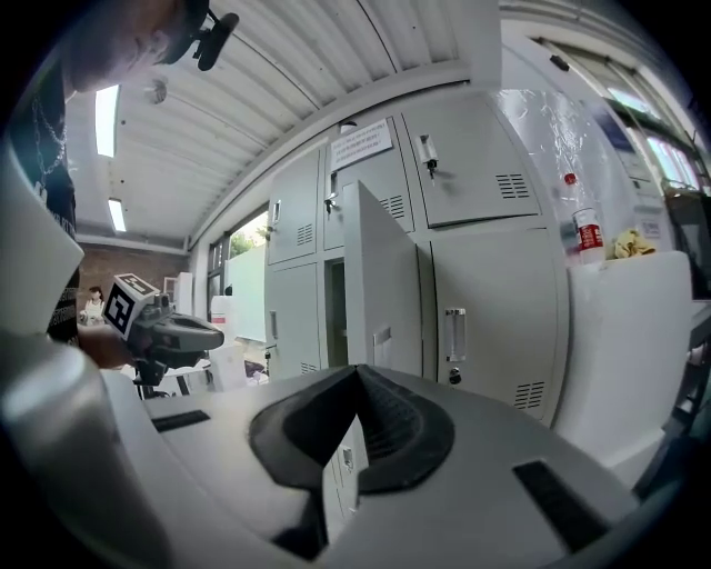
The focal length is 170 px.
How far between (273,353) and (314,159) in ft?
2.530

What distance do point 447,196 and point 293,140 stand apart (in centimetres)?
167.7

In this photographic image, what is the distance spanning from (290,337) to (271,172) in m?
1.840

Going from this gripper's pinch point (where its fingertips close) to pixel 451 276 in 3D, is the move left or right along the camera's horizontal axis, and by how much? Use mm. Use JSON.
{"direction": "right", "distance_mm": 203}

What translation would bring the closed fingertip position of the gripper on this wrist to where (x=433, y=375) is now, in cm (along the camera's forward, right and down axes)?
(21.8, 17.5, 14.7)

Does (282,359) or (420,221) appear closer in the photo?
(420,221)

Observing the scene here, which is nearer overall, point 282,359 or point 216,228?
point 282,359

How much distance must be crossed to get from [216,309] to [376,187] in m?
1.882

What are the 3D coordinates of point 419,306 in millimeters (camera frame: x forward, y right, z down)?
(342, 131, 47)

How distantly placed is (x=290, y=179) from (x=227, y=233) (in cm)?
303.1

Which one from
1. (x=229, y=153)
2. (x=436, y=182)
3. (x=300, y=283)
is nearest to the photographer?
(x=436, y=182)

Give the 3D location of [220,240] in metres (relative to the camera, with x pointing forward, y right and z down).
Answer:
(2.940, -2.913, -0.926)

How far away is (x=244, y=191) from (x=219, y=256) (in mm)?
1928

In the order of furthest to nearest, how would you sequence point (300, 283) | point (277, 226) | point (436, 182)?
1. point (277, 226)
2. point (300, 283)
3. point (436, 182)

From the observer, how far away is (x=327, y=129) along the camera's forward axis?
117.0 cm

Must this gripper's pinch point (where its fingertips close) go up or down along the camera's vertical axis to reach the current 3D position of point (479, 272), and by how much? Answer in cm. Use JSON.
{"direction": "up", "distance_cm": 7.6}

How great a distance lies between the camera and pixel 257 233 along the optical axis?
212.6 cm

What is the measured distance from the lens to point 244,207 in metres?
2.044

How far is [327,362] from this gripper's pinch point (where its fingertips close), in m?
0.403

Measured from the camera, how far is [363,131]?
0.453 m

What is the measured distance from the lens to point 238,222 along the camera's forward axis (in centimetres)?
243.5

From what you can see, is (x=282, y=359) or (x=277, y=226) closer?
(x=282, y=359)

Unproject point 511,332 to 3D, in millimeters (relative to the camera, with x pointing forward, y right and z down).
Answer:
(256, 305, 97)

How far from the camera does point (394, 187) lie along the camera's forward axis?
396 mm

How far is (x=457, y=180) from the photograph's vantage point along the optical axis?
0.320m

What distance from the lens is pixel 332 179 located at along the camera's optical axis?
498 millimetres

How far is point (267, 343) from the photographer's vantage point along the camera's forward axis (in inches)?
24.03
